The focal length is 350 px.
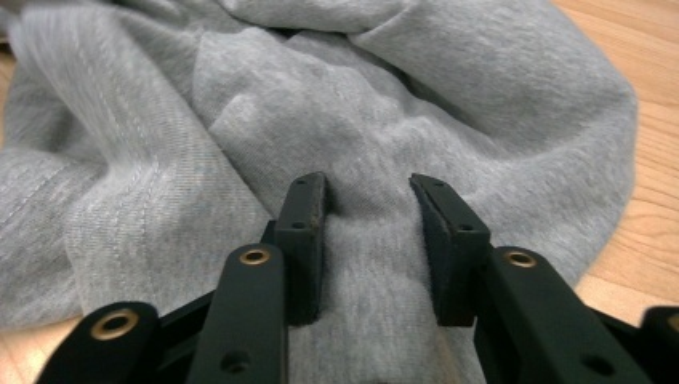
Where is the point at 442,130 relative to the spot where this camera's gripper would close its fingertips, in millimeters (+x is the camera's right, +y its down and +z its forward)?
(27, -28, 7)

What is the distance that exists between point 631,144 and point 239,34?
153 mm

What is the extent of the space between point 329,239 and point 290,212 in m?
0.02

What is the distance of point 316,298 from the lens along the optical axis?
3.04 inches

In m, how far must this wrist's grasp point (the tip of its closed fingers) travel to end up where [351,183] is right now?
0.02

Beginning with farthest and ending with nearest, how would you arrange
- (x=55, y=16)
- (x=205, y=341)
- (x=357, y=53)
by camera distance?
(x=357, y=53)
(x=55, y=16)
(x=205, y=341)

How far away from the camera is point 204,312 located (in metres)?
0.07

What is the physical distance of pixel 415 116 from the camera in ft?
0.42

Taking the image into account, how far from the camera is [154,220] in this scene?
0.09 m

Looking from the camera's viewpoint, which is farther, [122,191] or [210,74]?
[210,74]

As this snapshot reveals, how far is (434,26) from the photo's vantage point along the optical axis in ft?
0.43

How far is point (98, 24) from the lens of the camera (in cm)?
10.7

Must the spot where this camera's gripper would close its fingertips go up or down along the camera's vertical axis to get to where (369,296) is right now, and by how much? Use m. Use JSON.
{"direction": "down", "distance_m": 0.018}

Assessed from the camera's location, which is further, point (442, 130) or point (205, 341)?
point (442, 130)

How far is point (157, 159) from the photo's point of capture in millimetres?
97

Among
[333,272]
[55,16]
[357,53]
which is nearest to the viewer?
[333,272]

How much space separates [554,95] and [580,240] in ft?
0.15

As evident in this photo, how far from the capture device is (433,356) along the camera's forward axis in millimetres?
78

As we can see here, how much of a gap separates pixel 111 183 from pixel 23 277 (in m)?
0.03

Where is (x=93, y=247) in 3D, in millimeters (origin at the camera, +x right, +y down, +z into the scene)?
(-61, 14, 86)

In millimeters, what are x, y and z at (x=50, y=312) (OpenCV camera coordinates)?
(-72, 30, 86)

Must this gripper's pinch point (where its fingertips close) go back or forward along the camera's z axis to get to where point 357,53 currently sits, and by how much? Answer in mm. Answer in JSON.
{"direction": "forward", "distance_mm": 33}

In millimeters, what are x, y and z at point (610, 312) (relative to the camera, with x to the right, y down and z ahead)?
(83, 37, 105)

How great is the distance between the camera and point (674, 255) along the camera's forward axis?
0.12m

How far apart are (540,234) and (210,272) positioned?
9.0 cm

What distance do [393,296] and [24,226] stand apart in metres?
0.10

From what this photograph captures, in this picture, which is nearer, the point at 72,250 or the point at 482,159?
the point at 72,250
